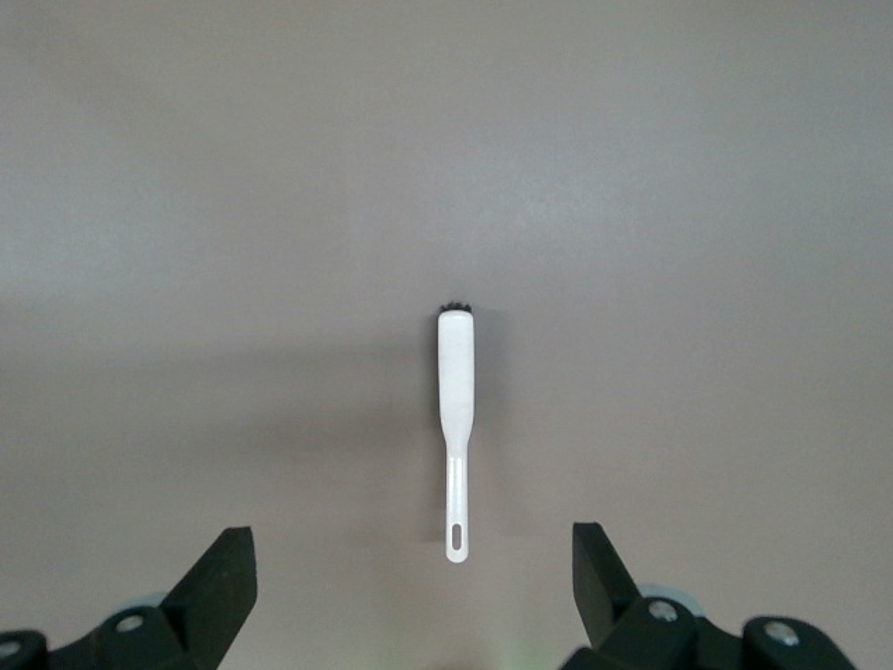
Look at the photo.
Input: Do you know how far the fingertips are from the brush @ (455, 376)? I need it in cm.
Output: 43.7 centimeters.
